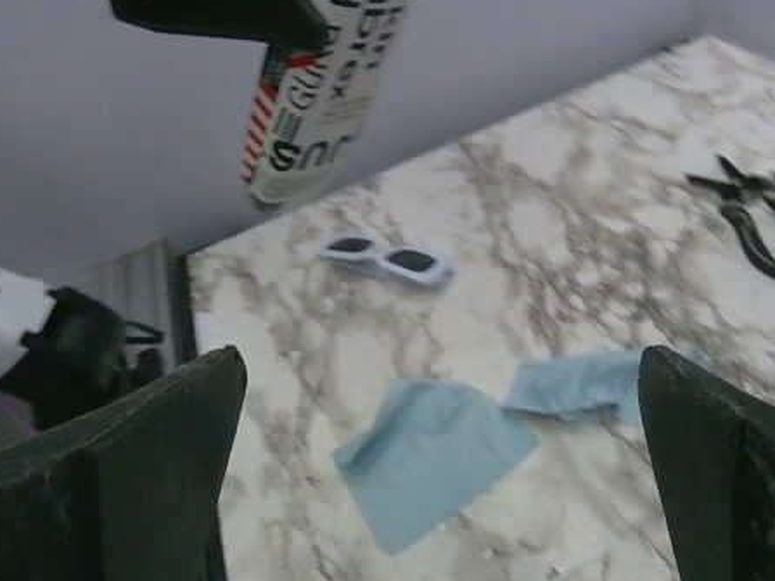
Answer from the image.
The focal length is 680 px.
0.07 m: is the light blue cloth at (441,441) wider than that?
Yes.
